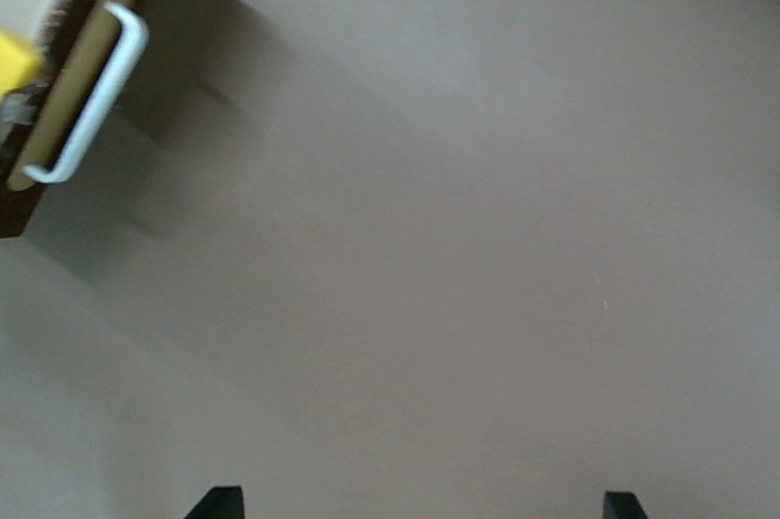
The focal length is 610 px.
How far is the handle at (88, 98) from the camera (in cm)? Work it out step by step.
Physical size ~ 16.5 cm
Edges: (47, 182), (132, 12)
Size in the image = sqrt((132 - 47)**2 + (182 - 12)**2) = 190 px
Distance = focal length * physical size / size in the image = 610 * 16.5 / 190 = 53.0 cm
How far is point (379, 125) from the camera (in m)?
0.627
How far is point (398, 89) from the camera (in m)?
0.619
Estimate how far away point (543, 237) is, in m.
0.615
